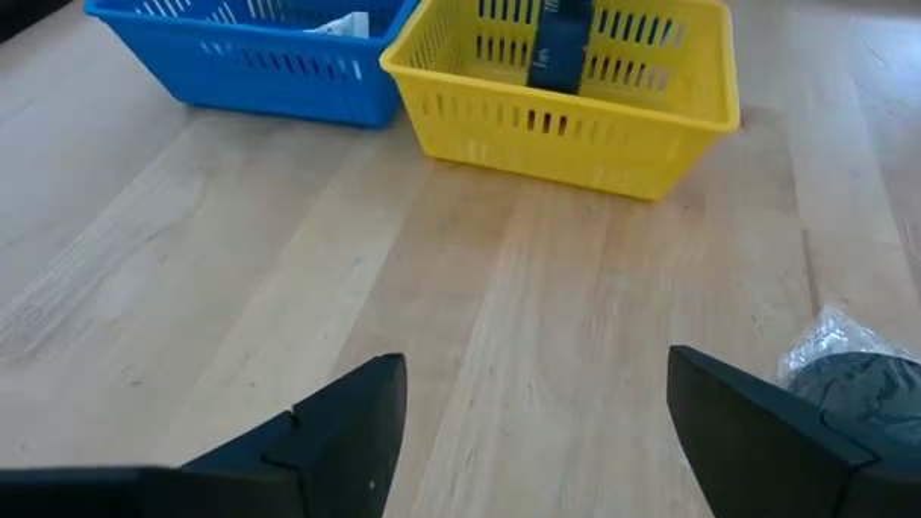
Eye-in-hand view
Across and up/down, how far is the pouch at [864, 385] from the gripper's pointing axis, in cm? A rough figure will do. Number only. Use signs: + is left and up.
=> (-13, -4)
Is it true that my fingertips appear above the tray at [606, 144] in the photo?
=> no
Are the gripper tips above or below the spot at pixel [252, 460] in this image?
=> above
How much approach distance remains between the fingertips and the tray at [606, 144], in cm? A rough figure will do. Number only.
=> 13
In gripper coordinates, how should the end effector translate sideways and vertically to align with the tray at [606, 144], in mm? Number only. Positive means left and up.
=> (-42, 37)
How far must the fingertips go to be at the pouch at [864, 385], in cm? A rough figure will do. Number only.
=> 15
